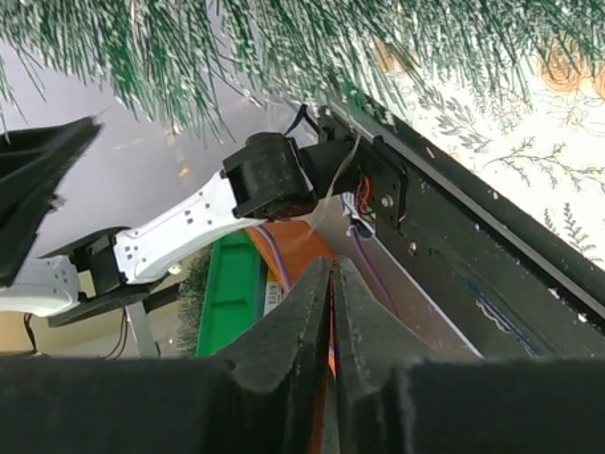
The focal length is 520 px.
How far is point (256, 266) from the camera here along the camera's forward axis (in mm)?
728

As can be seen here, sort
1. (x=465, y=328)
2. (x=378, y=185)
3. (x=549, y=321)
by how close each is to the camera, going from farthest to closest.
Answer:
(x=378, y=185), (x=465, y=328), (x=549, y=321)

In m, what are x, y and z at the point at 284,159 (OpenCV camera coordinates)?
(-0.018, -0.070, 0.539)

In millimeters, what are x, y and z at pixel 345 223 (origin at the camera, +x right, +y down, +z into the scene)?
(58, -5, 692)

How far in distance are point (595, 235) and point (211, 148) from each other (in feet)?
2.190

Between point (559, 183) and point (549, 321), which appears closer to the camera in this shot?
point (559, 183)

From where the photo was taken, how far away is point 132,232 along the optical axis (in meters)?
0.630

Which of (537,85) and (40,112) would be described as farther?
(40,112)

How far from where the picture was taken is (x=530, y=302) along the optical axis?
0.395m

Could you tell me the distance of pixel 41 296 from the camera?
0.591 metres

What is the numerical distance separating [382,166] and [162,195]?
46.8cm

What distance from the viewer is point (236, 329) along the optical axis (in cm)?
9.2

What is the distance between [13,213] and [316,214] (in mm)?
463

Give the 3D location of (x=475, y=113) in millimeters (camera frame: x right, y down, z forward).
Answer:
(135, -88, 394)

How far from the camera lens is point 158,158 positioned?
847 millimetres

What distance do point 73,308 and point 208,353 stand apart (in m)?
0.628

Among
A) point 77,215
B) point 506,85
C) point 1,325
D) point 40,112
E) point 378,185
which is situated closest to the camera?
point 506,85

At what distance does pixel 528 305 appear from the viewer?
0.398 meters

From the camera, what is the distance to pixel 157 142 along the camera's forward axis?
32.77 inches

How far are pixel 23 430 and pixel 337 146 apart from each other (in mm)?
560

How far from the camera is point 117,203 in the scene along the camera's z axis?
33.61 inches

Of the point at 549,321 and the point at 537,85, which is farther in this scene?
the point at 549,321

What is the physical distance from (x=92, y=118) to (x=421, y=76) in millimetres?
270
